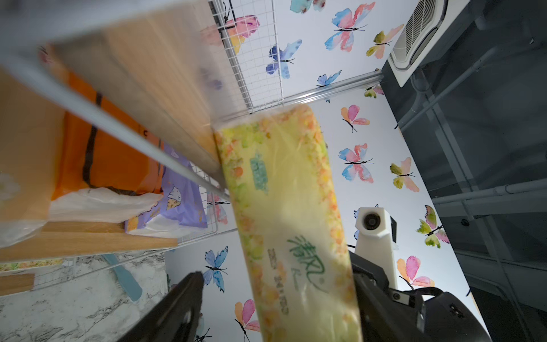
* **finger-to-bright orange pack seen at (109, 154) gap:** 154 mm
